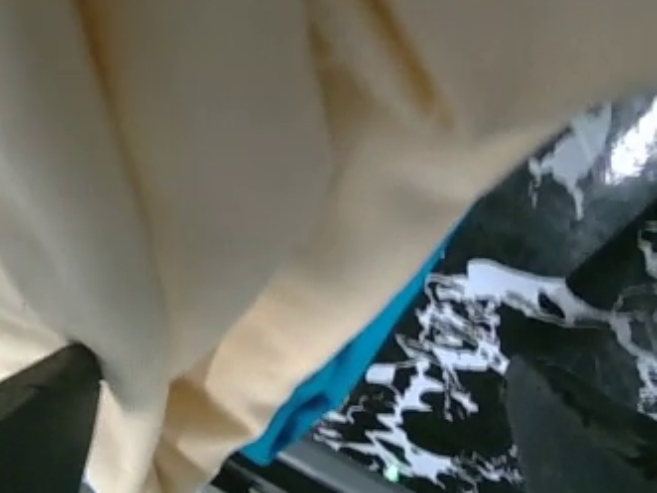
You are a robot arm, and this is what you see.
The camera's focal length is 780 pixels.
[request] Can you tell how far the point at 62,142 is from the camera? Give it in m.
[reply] The depth is 0.086 m.
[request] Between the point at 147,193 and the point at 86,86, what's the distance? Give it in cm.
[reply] Best guess: 1.9 cm.
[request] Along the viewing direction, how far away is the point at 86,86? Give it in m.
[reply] 0.082 m from the camera.
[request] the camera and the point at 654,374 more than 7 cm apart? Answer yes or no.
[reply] yes
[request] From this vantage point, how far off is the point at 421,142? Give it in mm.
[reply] It's 90 mm away.
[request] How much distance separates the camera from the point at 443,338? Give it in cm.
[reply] Estimated at 16.6 cm.
